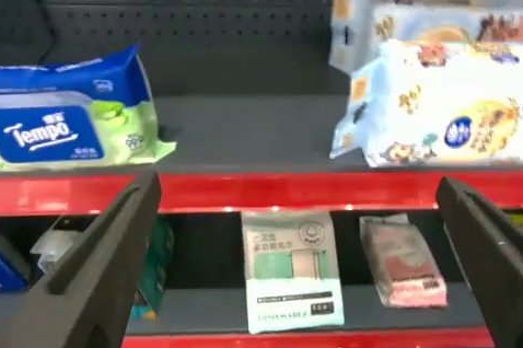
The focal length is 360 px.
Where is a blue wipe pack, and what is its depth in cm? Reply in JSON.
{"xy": [50, 109], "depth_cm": 30.9}
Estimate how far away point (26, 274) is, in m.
0.691
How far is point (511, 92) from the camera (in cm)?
30.8
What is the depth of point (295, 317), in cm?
63.9
